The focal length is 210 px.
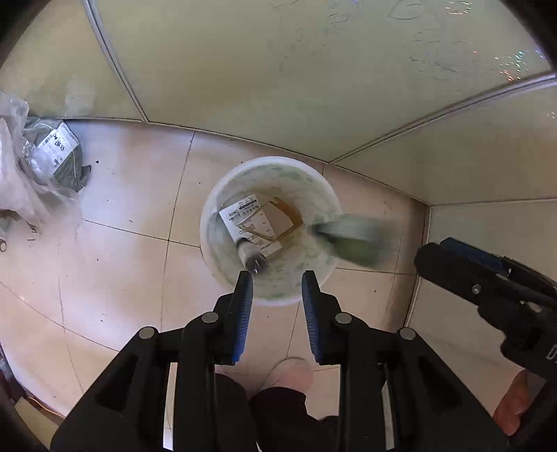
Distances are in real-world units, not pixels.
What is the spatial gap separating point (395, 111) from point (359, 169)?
0.575 ft

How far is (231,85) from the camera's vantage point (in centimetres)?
22.5

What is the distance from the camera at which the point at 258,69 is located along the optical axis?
19.0 centimetres

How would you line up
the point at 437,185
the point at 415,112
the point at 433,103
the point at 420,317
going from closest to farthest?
the point at 433,103, the point at 415,112, the point at 437,185, the point at 420,317

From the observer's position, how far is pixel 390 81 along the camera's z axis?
0.163m

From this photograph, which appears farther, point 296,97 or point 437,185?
point 437,185

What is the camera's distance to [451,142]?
212 millimetres

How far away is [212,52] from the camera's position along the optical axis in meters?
0.162

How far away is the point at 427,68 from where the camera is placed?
122 mm

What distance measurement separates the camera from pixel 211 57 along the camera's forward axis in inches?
6.73

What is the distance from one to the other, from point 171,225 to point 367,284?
1.370 ft

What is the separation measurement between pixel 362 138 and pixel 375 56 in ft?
0.535

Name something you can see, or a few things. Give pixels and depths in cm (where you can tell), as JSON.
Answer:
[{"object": "tiled floor", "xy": [122, 215], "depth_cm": 30.6}, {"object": "white printed label", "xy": [243, 215]}, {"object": "white bucket", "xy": [222, 194]}]

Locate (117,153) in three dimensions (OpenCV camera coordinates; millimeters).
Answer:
(-298, -130, 294)

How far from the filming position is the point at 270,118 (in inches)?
11.50

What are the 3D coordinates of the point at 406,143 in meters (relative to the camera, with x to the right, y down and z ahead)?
(0.185, -0.118, 0.256)

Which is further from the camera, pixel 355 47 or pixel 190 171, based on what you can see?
pixel 190 171

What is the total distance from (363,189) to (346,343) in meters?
0.395
